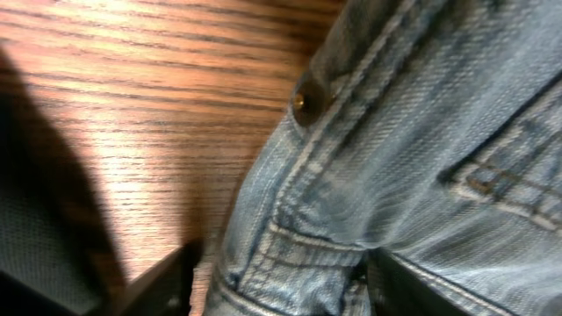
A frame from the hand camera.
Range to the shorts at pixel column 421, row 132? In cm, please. Estimated at 7.3 cm.
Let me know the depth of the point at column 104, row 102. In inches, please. It's roughly 2.7 in from the lens.
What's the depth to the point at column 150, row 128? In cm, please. I'd say 7.3 cm.
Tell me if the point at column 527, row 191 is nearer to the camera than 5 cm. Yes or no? no
